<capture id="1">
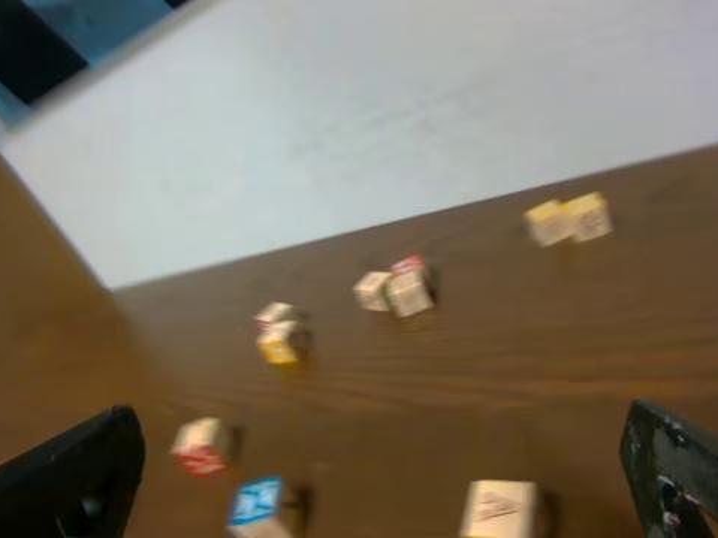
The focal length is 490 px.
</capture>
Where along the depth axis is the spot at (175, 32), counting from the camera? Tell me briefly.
The spot at (175, 32) sits about 651 mm away.
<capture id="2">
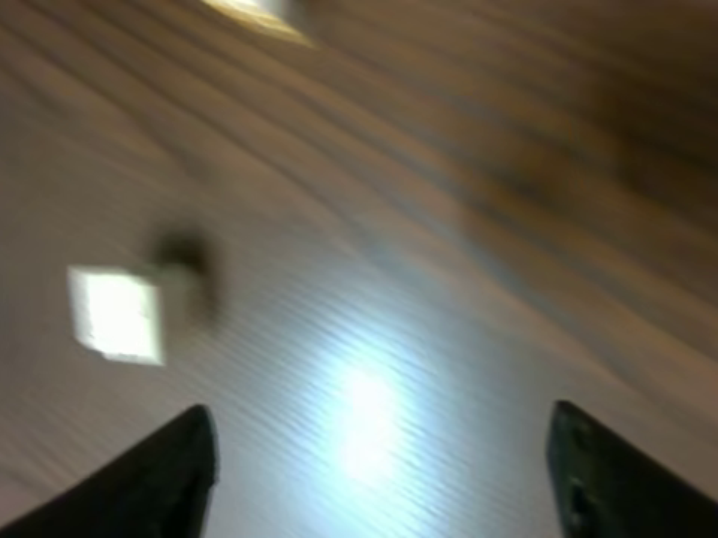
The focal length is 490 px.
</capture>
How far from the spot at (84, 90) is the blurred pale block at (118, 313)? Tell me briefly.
approx 104 mm
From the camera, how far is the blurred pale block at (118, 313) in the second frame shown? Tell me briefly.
Approximately 182 mm.
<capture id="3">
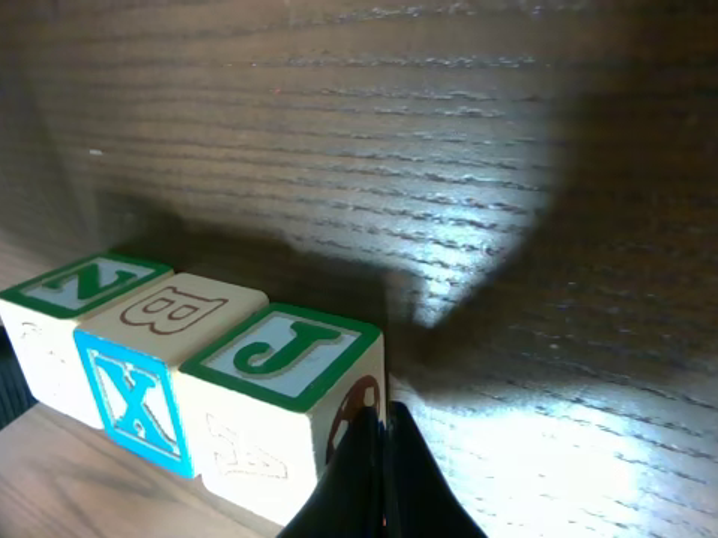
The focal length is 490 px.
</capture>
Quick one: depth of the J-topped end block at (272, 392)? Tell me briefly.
84 mm from the camera.
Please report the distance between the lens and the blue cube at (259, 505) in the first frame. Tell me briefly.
Around 303 mm.
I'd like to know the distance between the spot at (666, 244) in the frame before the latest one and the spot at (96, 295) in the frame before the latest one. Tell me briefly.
198 mm
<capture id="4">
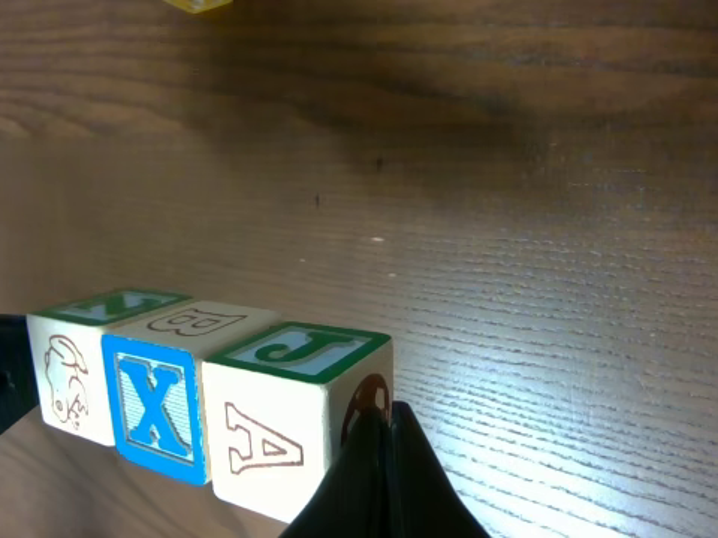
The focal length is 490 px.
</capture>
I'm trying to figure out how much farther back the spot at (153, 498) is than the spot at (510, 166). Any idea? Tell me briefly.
Estimated 138 mm.
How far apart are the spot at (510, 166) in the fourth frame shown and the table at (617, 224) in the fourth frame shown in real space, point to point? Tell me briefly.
The distance is about 45 mm.
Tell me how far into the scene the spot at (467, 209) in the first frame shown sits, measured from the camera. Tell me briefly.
Its depth is about 608 mm.
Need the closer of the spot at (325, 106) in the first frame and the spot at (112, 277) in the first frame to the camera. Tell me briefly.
The spot at (325, 106) in the first frame sits closer.
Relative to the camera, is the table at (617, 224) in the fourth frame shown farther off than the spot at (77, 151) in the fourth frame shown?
no
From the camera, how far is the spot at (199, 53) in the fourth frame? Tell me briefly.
The depth is 267 mm.
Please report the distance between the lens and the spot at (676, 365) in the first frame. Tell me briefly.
Looks like 291 mm.
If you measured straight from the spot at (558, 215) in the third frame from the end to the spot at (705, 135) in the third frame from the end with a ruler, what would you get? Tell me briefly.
Around 46 mm.
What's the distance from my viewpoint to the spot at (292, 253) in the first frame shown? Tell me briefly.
That's 747 mm.
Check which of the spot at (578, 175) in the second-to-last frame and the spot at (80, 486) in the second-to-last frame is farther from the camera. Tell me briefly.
The spot at (80, 486) in the second-to-last frame is the more distant one.
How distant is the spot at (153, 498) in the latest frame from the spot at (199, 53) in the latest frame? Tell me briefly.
Roughly 285 mm.
